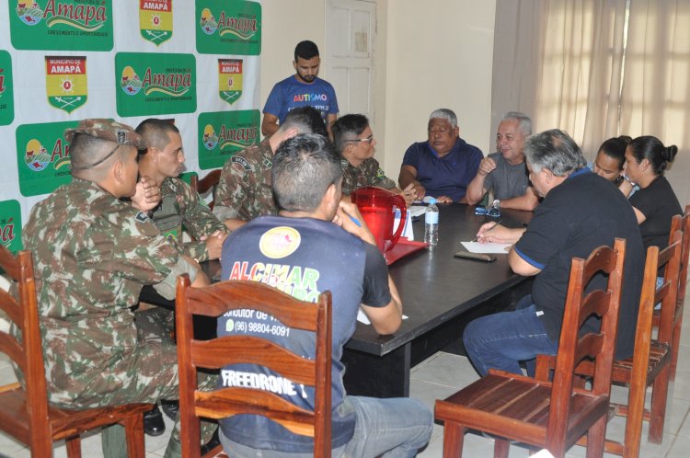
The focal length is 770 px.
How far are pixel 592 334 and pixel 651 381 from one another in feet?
2.12

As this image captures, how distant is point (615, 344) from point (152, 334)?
1.57 metres

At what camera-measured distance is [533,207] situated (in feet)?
12.8

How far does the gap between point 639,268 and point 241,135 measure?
3271 millimetres

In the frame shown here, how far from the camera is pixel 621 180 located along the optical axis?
13.4 ft

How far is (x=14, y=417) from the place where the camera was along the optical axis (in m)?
2.03

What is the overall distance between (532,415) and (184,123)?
3.20 metres

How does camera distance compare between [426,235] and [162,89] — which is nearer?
[426,235]

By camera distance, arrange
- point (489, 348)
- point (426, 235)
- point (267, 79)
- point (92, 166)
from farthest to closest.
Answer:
1. point (267, 79)
2. point (426, 235)
3. point (489, 348)
4. point (92, 166)

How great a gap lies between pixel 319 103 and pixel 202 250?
2934 millimetres

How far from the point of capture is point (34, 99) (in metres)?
3.77

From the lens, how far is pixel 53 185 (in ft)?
12.9

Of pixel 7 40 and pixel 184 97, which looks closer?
pixel 7 40

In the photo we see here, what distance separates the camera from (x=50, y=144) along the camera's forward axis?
3.87 m

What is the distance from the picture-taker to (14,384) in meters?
2.24

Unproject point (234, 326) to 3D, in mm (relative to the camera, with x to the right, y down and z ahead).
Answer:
(-244, 216, 1706)

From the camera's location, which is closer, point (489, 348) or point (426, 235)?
point (489, 348)

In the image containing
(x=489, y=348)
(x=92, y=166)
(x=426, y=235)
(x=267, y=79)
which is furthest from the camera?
(x=267, y=79)

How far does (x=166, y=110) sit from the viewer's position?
4570mm

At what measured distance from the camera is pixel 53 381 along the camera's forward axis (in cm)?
202

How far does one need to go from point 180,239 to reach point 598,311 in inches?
63.5

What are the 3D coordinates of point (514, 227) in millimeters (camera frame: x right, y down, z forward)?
(749, -6, 3416)

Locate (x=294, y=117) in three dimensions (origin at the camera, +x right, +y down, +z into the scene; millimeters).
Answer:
(-212, -472, 3270)
